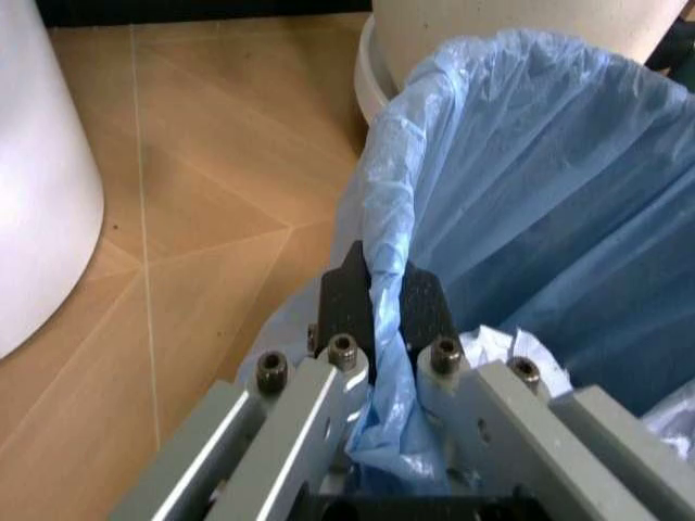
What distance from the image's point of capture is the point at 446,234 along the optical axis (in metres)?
0.201

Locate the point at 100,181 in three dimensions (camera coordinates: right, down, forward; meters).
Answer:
(-0.347, -0.085, 0.492)

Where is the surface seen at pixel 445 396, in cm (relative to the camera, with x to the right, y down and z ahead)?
(2.5, 2.5, 8.7)

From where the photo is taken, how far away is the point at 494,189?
0.625 feet

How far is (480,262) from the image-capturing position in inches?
8.69

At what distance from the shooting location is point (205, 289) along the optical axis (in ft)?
1.530

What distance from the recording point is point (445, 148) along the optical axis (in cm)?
14.6

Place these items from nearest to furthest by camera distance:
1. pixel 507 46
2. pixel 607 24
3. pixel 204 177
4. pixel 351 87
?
1. pixel 507 46
2. pixel 607 24
3. pixel 204 177
4. pixel 351 87

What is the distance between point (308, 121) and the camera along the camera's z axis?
0.647 m

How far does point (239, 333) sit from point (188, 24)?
54.0cm

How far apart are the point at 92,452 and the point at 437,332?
0.416 m

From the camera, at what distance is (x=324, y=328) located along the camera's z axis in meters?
0.099

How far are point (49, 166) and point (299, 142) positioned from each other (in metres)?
0.353

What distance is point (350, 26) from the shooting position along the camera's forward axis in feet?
2.678

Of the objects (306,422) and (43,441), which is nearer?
(306,422)

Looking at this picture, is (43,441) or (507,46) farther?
(43,441)

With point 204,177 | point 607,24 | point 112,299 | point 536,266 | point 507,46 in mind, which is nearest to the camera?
point 507,46

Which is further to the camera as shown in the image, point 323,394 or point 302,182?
point 302,182

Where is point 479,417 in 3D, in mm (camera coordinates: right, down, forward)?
(30, 26, 79)

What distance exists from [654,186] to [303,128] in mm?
533

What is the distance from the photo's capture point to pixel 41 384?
38.3 centimetres

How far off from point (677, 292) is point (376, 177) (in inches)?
7.51

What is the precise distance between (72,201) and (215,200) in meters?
0.178
